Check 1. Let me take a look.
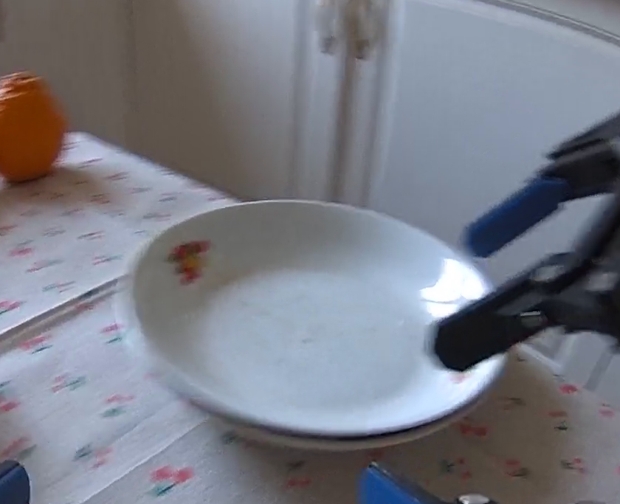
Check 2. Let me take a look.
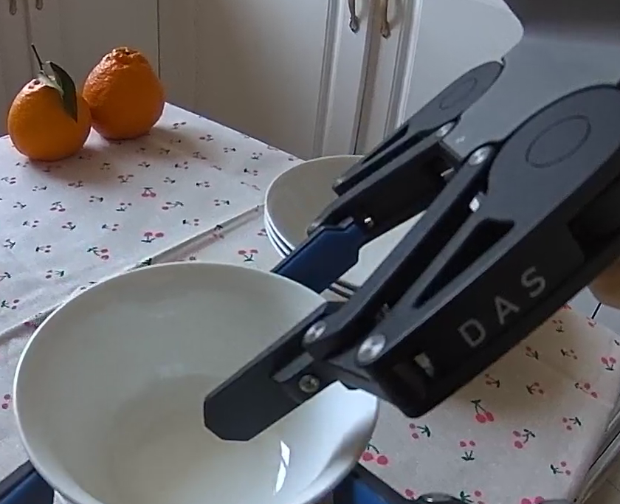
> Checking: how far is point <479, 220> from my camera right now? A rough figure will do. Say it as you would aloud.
eleven centimetres
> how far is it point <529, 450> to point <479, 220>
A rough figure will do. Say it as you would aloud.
twenty-two centimetres
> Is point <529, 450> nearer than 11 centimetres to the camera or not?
no
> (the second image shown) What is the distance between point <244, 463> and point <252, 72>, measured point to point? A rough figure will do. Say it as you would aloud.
one hundred sixteen centimetres
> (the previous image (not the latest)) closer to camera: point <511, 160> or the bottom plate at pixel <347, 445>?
the bottom plate at pixel <347, 445>
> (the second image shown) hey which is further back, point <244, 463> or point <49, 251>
point <49, 251>
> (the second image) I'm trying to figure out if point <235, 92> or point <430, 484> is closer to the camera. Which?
point <430, 484>
